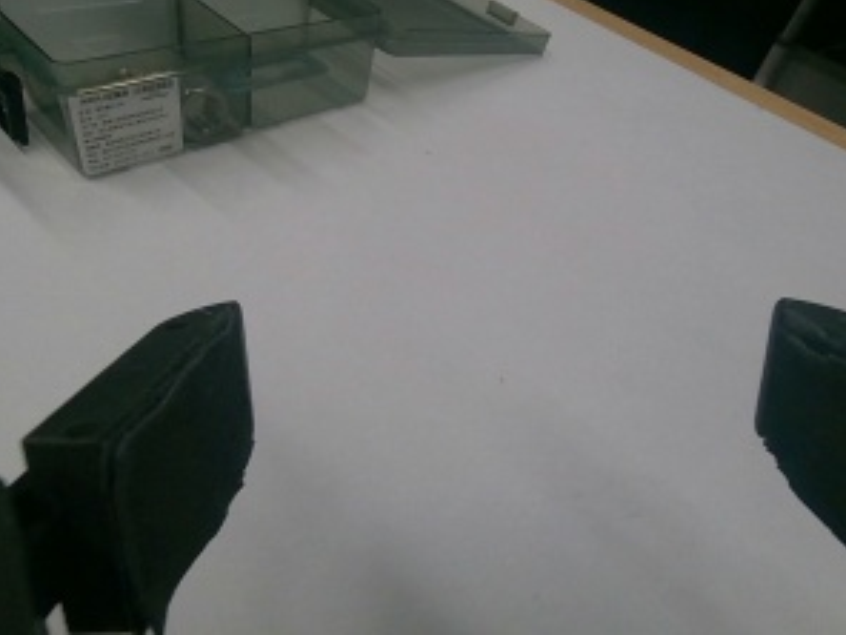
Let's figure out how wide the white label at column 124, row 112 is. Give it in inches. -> 1.3
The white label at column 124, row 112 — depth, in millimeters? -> 199
